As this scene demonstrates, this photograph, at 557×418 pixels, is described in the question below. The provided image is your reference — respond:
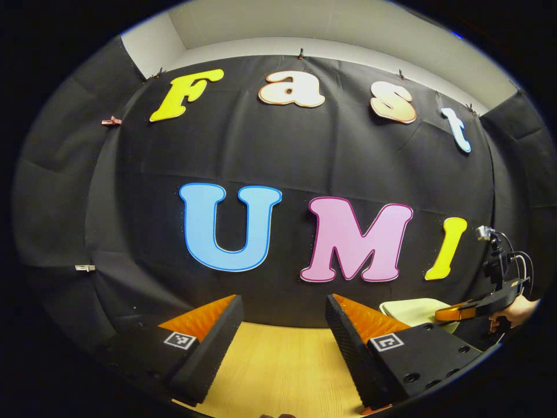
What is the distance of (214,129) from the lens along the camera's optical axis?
21.74 inches

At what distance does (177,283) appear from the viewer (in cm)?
57.0

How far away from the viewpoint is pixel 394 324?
0.070m

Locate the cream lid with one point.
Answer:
(413,310)

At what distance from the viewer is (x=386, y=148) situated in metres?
0.514

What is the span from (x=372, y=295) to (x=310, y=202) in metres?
0.422

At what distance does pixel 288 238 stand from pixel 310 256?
0.092 m

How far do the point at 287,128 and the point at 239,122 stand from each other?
16.3 centimetres

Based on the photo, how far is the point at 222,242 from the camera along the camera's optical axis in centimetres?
54.5

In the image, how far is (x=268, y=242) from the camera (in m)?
0.535

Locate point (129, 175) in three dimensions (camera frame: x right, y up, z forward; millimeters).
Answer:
(-631, 169, 587)

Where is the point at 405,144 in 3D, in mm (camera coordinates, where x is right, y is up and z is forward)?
(423, 250, 480)

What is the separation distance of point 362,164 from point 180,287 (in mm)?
800

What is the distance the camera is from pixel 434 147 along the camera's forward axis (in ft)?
1.525

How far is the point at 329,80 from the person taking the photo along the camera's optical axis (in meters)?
0.528
